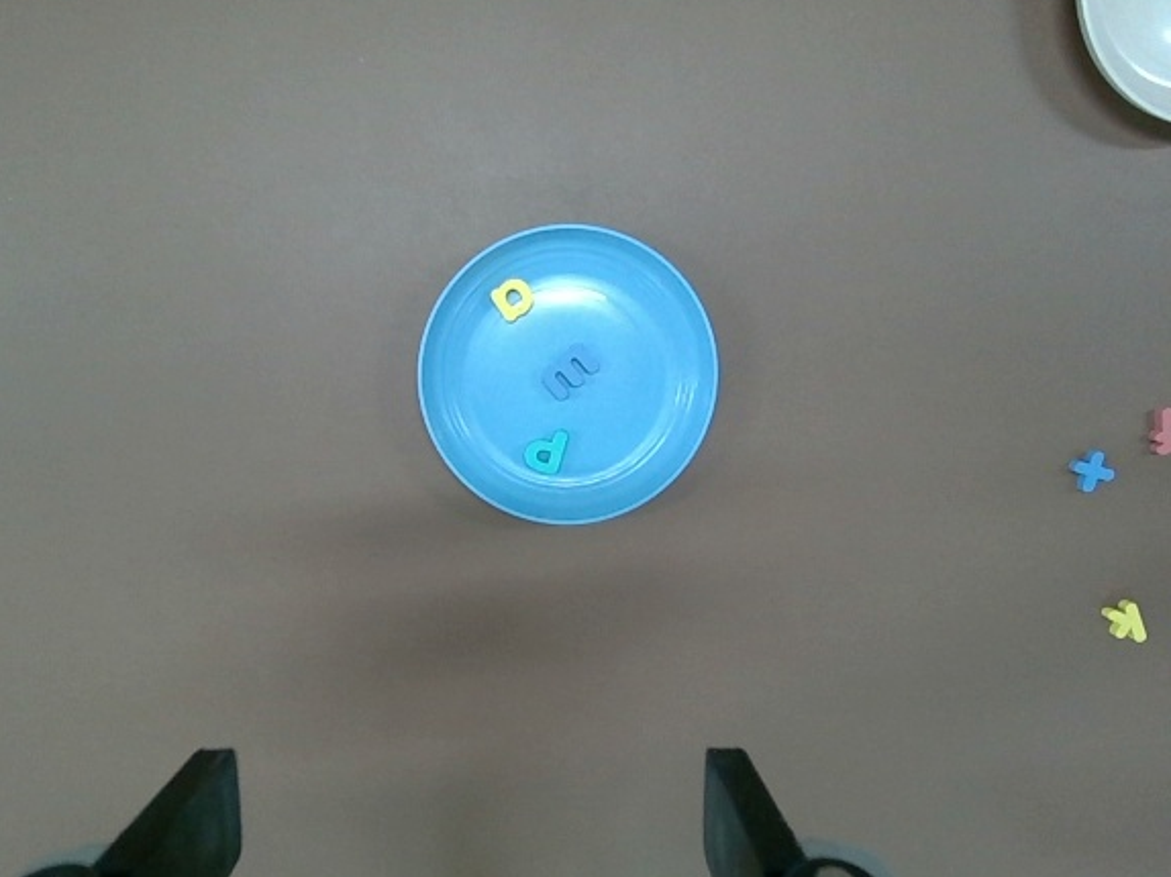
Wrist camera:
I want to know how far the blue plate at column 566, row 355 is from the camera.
534 millimeters

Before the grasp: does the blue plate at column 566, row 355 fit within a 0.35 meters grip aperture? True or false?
True

